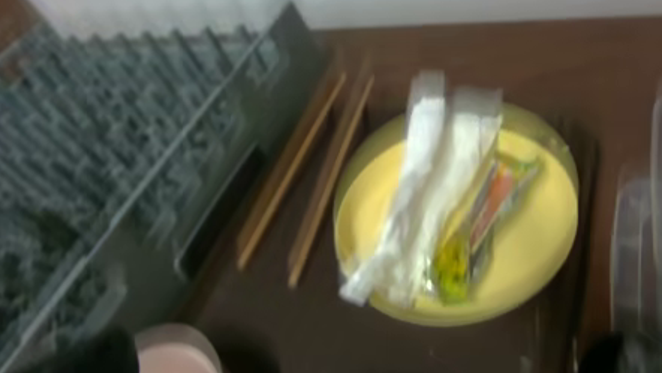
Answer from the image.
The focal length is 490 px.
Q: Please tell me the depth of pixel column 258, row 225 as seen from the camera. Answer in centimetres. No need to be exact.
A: 46 centimetres
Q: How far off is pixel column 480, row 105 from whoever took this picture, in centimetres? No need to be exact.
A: 45 centimetres
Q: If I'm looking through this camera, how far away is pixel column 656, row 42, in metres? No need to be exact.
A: 0.43 metres
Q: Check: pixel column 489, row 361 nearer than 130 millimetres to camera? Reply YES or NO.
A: NO
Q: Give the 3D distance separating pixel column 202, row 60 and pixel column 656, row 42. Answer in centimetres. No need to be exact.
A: 48 centimetres
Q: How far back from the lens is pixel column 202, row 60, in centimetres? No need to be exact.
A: 59 centimetres
